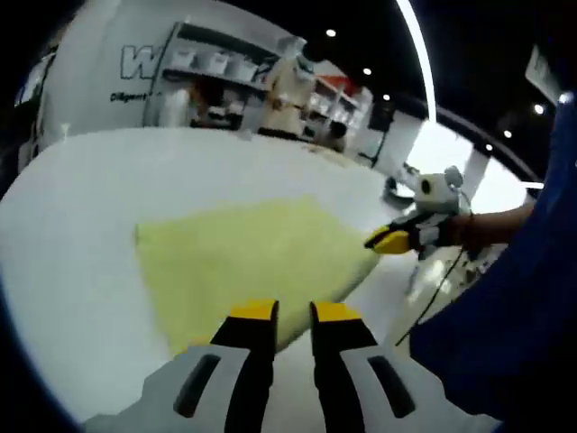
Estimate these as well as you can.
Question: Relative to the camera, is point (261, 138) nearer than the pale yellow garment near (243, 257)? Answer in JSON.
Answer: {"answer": false}

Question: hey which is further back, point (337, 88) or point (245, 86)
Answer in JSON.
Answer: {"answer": "point (337, 88)"}

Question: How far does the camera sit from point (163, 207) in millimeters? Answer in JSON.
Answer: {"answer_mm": 266}

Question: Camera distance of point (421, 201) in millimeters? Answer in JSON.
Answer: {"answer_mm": 249}

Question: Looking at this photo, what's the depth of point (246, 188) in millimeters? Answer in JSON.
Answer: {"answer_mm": 426}

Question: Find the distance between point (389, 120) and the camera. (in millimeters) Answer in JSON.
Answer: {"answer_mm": 1639}

